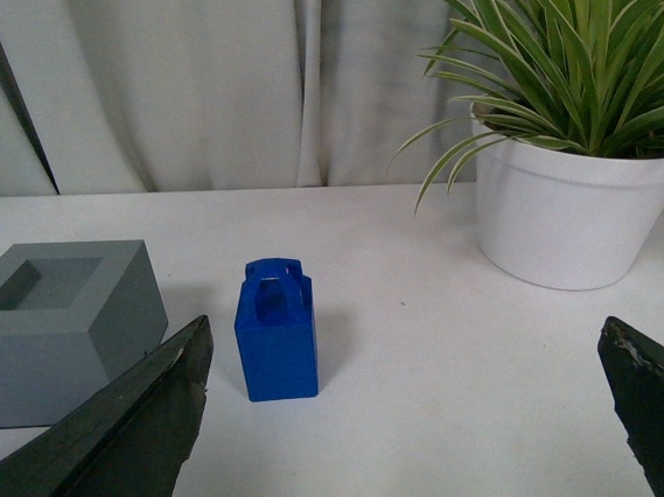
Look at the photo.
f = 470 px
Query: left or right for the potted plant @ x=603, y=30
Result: right
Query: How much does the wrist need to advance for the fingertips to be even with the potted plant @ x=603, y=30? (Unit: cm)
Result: 25.4
